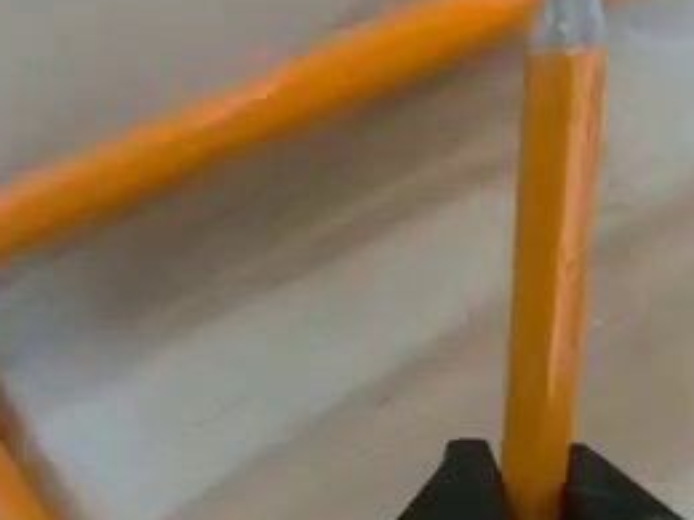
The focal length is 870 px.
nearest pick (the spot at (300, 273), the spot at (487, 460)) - the spot at (487, 460)
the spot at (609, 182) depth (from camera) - 12 cm
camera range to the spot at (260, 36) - 12 cm
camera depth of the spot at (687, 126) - 12 cm
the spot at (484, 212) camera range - 12 cm
